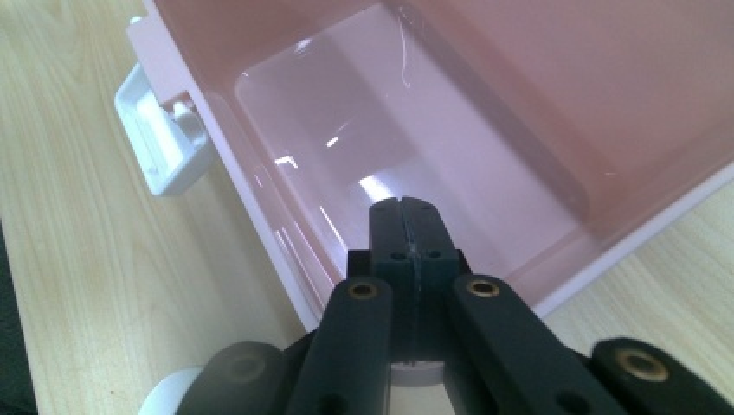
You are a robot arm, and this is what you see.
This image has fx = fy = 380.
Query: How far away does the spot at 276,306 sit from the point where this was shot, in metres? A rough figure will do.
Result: 0.20 metres
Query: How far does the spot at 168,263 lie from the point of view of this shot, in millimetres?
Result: 217 millimetres
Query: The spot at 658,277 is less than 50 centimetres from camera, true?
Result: yep
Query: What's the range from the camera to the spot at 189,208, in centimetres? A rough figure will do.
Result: 23 centimetres
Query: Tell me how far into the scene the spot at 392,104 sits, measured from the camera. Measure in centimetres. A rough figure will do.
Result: 24 centimetres
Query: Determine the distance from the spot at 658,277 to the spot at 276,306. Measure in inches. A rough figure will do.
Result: 8 inches
